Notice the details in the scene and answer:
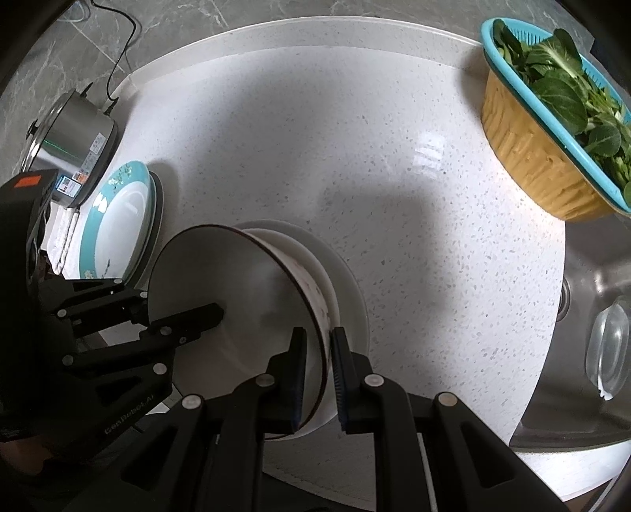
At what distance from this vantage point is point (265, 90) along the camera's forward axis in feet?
0.76

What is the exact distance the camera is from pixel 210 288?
0.482 feet

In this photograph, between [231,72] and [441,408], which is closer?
[441,408]

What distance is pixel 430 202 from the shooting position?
0.569ft

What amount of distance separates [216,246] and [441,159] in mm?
191

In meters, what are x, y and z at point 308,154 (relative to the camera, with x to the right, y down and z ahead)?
(-0.005, -0.107, 0.205)

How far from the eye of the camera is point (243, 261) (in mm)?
153

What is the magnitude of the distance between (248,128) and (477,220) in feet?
0.81

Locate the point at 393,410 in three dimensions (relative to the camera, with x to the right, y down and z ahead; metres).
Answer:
(0.024, 0.042, 0.062)

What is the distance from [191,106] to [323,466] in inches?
18.15

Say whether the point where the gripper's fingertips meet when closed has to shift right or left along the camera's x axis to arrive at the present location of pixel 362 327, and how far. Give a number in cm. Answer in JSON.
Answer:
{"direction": "right", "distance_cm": 2.7}

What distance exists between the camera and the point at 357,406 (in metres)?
0.07

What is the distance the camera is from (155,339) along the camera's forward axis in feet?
0.34

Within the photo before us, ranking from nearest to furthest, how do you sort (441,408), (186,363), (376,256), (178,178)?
(441,408) < (186,363) < (376,256) < (178,178)

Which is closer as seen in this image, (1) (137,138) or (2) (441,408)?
(2) (441,408)

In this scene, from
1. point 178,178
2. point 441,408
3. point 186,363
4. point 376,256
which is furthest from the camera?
point 178,178

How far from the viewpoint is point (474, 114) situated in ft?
0.56

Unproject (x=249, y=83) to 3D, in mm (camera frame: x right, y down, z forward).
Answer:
(-85, -247, 241)

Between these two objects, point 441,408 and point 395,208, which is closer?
point 441,408

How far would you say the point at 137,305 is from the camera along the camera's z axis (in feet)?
0.42

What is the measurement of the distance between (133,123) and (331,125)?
43.4 cm

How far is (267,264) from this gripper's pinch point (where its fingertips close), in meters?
0.06

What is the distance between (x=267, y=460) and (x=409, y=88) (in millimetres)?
391

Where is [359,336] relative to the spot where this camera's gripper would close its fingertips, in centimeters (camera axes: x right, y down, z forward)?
(2.5, 0.2, 0.9)

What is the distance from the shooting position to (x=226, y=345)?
0.15 m

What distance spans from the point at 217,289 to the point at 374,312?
110mm

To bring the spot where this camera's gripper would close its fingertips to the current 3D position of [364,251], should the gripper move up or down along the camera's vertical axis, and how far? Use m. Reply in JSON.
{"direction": "up", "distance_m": 0.052}
